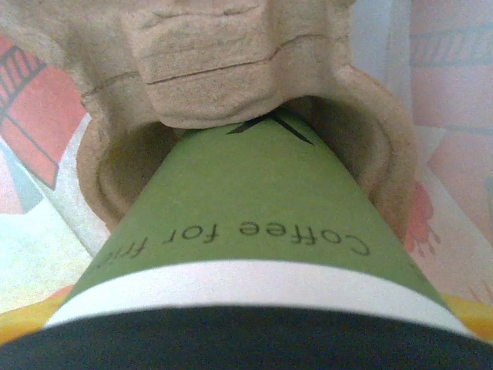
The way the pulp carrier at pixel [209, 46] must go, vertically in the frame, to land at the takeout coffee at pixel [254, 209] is down.
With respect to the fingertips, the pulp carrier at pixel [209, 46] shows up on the left side of the frame.
